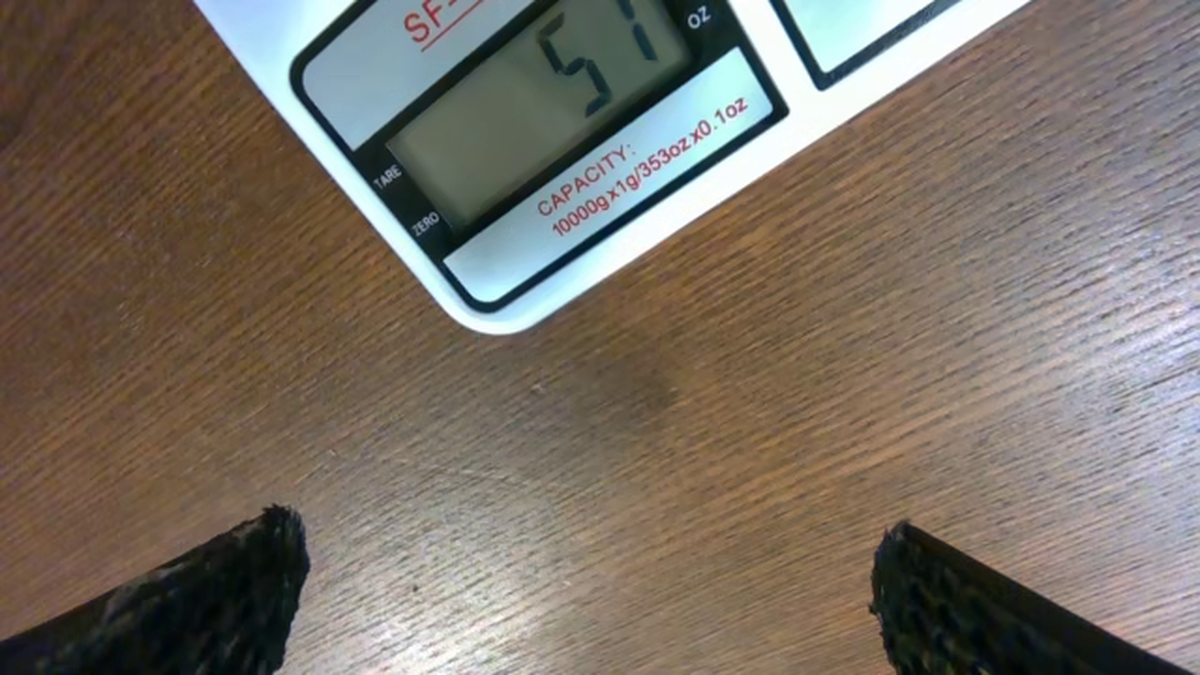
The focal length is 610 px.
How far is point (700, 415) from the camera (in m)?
0.137
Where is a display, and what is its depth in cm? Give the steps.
Location: (597, 49)
Edges: (503, 46), (577, 145)
Size in pixels = sqrt((577 - 503)^2 + (145 - 46)^2) = 124 px
Physical size: about 2.0 cm
Distance = focal length * physical size / size in pixels = 610 * 2.0 / 124 = 9.8 cm
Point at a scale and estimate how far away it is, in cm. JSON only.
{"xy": [531, 130], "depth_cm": 10.5}
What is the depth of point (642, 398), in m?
0.138
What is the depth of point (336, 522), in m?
0.159
